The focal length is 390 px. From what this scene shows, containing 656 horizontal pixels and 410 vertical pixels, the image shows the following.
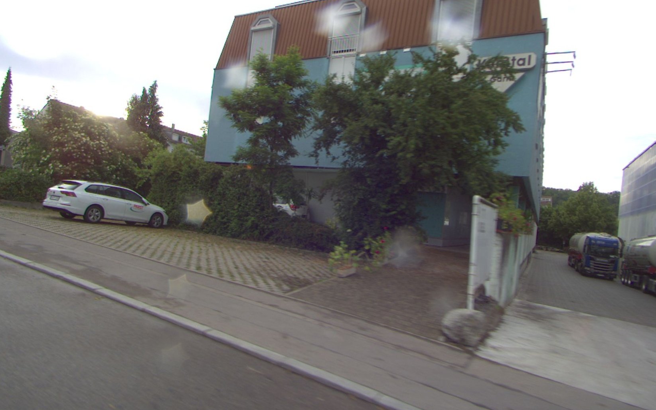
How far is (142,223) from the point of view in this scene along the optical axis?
52.3ft

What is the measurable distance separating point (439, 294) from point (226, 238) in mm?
10357

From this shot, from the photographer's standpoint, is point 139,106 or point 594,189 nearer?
point 139,106

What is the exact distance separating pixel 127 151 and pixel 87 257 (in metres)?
15.8

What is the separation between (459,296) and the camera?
281 inches

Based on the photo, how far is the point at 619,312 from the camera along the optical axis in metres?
14.4

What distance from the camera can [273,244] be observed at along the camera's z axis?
14.5m

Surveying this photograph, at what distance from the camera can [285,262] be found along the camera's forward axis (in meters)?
10.3

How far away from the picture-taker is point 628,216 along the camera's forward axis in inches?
2006

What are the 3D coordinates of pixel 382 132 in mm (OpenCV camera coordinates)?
(1364, -1745, 9932)

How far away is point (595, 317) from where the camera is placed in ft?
39.4

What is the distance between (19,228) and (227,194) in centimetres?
738

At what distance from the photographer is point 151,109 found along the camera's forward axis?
137 feet

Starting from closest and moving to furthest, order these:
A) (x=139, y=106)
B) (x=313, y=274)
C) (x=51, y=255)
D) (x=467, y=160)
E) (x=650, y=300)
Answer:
(x=51, y=255) → (x=313, y=274) → (x=467, y=160) → (x=650, y=300) → (x=139, y=106)

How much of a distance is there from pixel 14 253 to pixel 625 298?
2524 centimetres

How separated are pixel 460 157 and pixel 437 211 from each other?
7.12m

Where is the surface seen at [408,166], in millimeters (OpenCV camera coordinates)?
(1994, -925, 9837)

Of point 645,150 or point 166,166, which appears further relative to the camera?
point 645,150

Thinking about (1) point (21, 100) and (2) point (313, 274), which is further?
(1) point (21, 100)

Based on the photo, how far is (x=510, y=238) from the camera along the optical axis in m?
9.77

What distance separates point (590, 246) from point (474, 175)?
116ft

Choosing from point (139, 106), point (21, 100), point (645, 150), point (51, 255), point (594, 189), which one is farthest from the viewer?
point (594, 189)

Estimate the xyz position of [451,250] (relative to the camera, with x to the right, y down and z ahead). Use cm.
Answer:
(482, 171, 1556)
